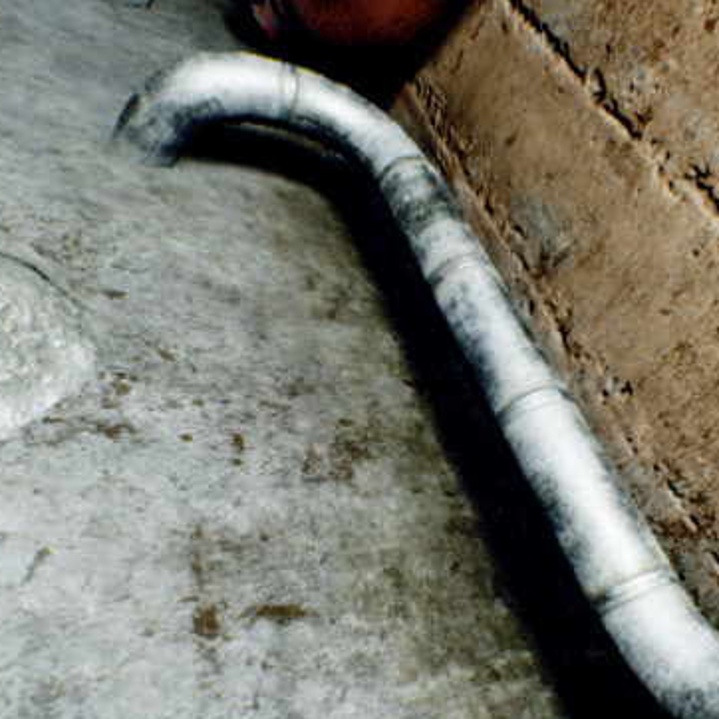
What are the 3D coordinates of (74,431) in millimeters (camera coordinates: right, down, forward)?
(-413, 110, 972)

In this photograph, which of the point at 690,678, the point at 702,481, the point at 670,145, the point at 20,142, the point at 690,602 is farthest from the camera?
the point at 20,142

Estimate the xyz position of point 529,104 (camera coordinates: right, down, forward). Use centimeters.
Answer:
(35, -51, 129)

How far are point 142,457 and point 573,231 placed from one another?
0.84 m

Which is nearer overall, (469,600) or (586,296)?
(469,600)

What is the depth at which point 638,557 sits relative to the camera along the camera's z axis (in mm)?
863

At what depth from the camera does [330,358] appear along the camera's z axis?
1.30 meters

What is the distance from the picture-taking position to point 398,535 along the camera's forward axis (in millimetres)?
1071

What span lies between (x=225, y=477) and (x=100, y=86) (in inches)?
43.5

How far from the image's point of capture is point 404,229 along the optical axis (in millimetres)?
1350

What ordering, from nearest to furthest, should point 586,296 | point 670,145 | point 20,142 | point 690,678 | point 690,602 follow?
point 690,678 → point 690,602 → point 670,145 → point 586,296 → point 20,142

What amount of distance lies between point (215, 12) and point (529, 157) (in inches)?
55.9

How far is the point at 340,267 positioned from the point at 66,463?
794 mm

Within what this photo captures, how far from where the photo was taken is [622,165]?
108 cm

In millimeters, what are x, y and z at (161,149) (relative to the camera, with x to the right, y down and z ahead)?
(-420, -449, 1455)

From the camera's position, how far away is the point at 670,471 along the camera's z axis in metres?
0.96

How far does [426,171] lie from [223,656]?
103cm

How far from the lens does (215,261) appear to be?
1362 millimetres

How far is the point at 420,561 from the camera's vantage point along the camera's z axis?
1.05m

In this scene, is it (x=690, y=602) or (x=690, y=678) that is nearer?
(x=690, y=678)

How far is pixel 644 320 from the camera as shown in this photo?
3.35 ft

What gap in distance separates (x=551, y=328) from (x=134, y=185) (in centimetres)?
92

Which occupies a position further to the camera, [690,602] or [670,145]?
[670,145]
